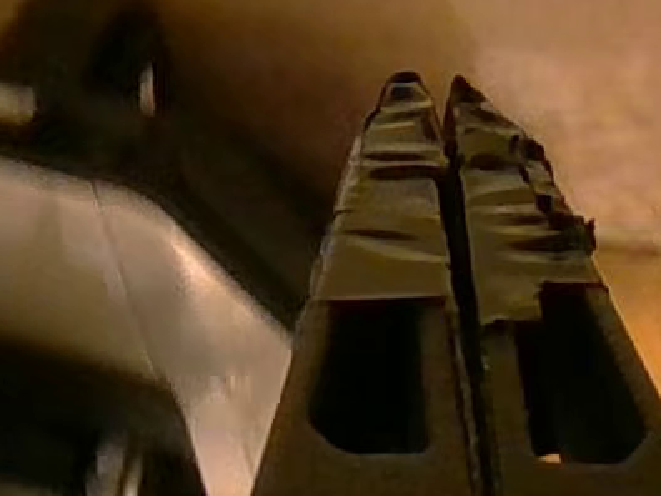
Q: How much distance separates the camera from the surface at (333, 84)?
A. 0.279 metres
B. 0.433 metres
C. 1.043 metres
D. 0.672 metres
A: D
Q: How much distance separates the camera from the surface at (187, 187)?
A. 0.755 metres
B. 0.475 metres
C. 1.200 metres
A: B
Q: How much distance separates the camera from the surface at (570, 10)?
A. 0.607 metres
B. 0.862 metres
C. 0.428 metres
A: A
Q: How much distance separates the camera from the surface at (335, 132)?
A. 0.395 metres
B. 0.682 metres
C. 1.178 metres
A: B
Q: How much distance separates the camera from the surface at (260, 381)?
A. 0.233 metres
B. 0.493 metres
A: B
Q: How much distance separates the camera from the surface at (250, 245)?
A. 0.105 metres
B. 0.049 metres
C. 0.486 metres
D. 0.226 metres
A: C
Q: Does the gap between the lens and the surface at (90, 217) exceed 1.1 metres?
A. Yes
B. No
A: B
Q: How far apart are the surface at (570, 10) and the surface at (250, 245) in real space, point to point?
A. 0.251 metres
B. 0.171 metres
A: A
